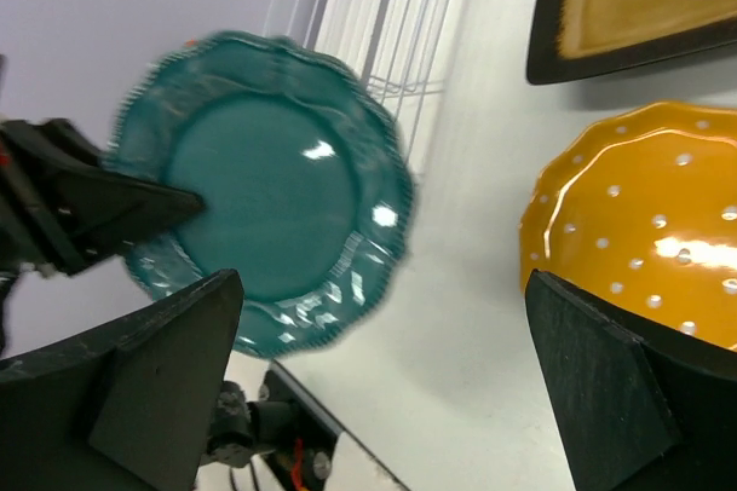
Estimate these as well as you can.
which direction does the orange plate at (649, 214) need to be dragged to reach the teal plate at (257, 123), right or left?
left
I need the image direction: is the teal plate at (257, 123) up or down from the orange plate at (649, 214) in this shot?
up
